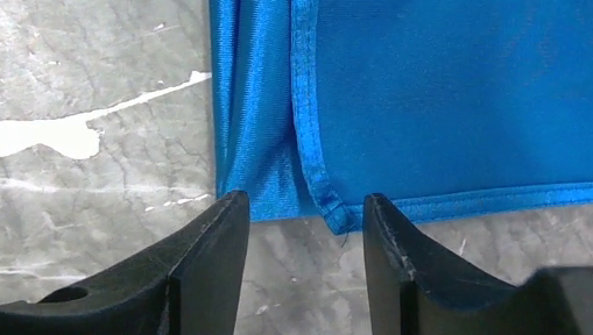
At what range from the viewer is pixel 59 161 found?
6.25 inches

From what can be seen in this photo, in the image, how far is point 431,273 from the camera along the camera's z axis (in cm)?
8.4

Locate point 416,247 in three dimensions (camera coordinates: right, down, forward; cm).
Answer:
(2.3, 1.5, 9.7)

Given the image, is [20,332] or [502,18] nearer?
[20,332]

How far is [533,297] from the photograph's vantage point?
0.033 metres

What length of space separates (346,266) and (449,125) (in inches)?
2.53

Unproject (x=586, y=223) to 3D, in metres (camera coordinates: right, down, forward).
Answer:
(0.124, 0.024, 0.209)

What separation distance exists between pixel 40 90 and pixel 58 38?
0.016 m

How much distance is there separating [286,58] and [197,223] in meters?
0.060

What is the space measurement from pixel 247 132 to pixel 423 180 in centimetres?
6.8

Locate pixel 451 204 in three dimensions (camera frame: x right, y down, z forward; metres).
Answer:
(0.057, 0.013, 0.184)

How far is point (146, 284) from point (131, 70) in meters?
0.091

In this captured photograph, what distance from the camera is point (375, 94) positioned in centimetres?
17.1

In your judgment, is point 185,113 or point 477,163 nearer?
point 185,113

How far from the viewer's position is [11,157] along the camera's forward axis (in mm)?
155

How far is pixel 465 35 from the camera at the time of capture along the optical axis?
0.571ft

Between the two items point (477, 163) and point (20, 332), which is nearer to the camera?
point (20, 332)

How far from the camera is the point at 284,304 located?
18.6 cm

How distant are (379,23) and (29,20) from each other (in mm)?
107

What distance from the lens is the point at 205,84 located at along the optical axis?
16.3 cm

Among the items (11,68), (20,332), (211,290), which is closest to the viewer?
(20,332)

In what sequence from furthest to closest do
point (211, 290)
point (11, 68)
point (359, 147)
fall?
point (359, 147) > point (11, 68) > point (211, 290)

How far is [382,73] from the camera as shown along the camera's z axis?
170 millimetres
